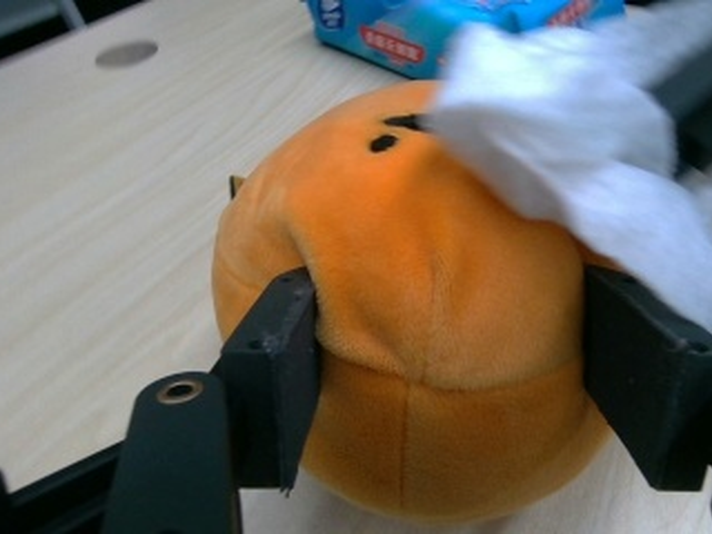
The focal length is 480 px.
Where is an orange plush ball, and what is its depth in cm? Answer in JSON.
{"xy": [459, 428], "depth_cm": 8.3}
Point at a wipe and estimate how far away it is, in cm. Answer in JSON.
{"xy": [548, 116], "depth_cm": 7.5}
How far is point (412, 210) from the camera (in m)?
0.083
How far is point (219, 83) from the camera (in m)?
0.348
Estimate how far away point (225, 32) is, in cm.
40.8
